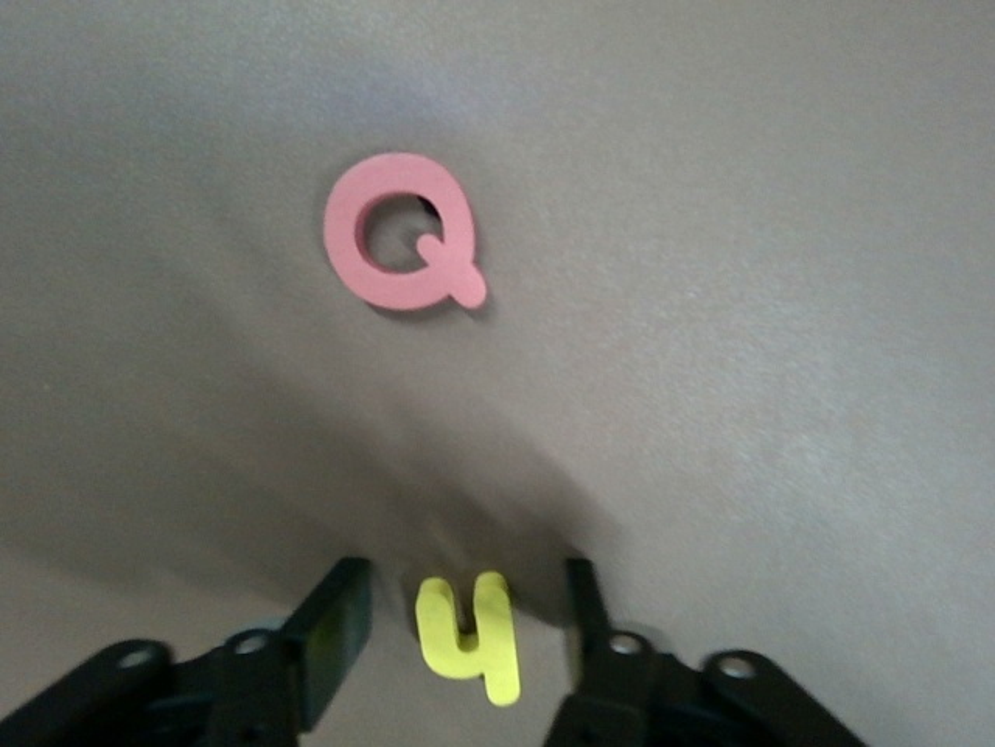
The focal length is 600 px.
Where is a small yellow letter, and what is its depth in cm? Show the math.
Location: (496, 638)
Edges: (421, 647), (515, 637)
Size in pixels = √((515 - 421)² + (647 - 637)²) = 95 px
Physical size ≈ 2.3 cm
Depth = focal length × physical size / size in pixels = 600 × 2.3 / 95 = 14.5 cm
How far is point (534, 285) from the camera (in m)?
0.138
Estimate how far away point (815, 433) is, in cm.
14.7
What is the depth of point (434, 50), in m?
0.127
